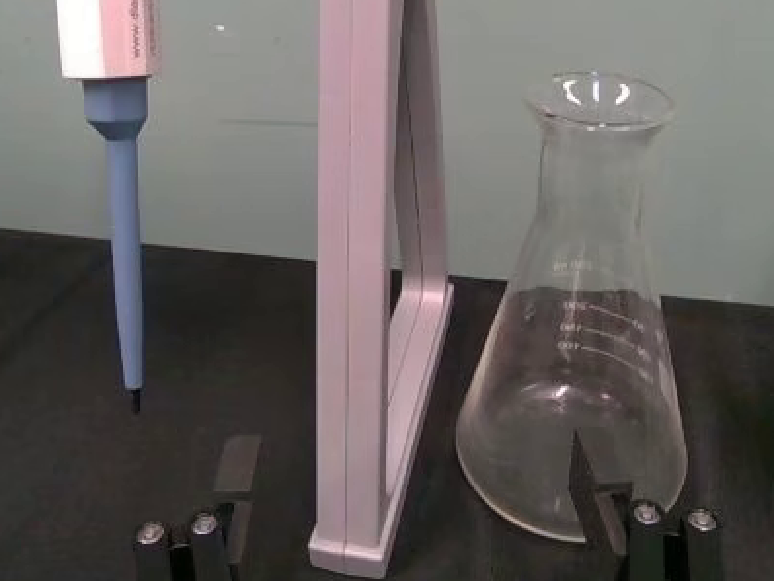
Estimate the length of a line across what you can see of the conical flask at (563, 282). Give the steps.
True size ≈ 15.4 cm
Opposite edges: (556, 77), (574, 539)
Size in pixels = sqrt((574 - 556)^2 + (539 - 77)^2) = 462 px
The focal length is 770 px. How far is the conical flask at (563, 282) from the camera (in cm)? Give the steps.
Depth = focal length * true size / size in pixels = 770 * 15.4 / 462 = 25.7 cm
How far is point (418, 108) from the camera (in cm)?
31.0
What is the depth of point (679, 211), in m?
0.634
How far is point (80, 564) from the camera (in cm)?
26.5
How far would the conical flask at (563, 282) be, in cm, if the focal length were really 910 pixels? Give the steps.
Depth = focal length * true size / size in pixels = 910 * 15.4 / 462 = 30.3 cm
